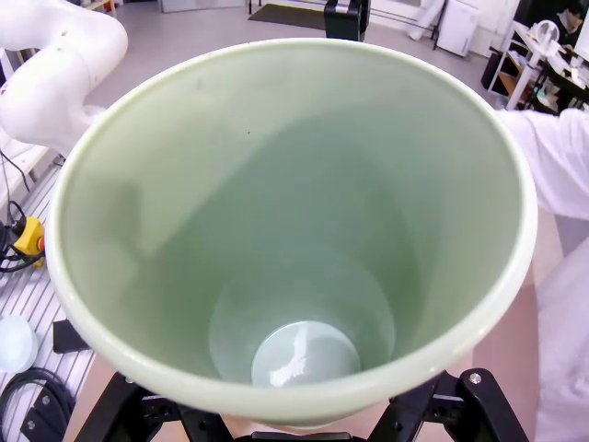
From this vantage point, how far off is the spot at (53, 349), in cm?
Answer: 45.8 cm
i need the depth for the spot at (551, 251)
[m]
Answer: 1.543 m
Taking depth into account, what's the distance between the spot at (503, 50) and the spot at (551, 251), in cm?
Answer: 184.1 cm
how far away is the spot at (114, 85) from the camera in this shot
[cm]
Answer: 220.8 cm
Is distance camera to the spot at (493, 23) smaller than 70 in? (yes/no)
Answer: No
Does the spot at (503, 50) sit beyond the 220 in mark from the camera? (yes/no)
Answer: No
